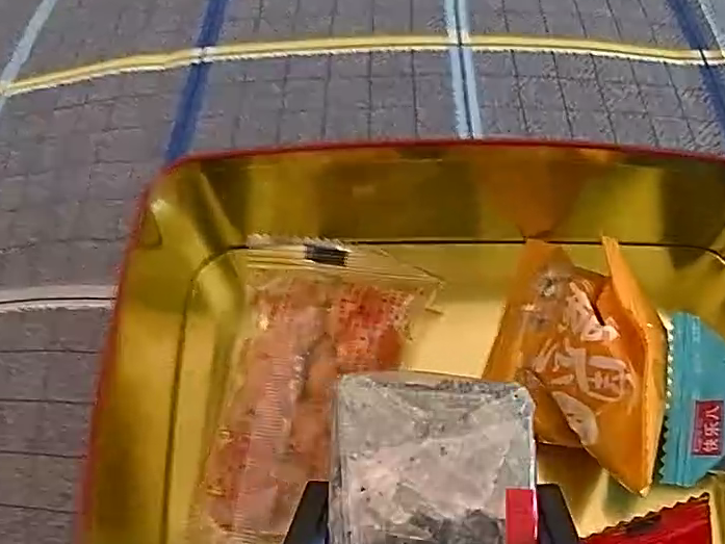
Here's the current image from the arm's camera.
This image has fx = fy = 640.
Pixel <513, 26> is 0 millimetres above the table.
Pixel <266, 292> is 21 millimetres above the table.
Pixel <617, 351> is 39 millimetres above the table.
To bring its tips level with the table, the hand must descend 37 millimetres.
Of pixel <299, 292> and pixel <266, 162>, pixel <299, 292> is lower.
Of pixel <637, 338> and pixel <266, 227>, pixel <266, 227> is lower.
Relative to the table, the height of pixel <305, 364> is 23 millimetres.
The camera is 171 millimetres above the table.
